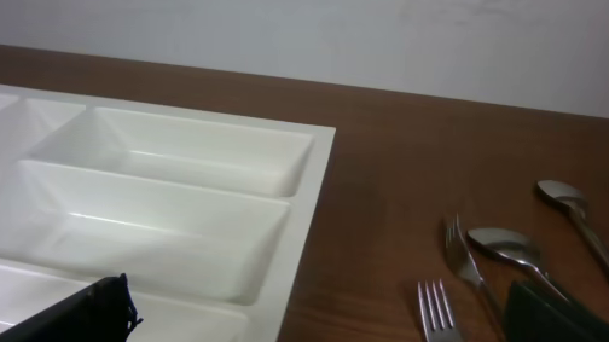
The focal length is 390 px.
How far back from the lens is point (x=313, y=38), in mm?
587
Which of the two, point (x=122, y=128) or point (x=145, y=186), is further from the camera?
point (x=122, y=128)
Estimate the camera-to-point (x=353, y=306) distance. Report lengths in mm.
289
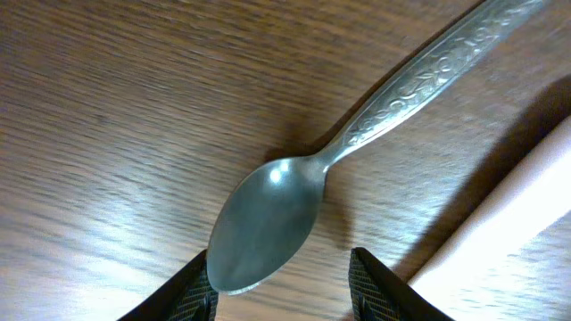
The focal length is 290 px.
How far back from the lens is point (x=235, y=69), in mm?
79
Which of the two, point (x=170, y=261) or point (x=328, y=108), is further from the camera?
point (x=170, y=261)
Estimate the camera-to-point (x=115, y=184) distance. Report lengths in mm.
98
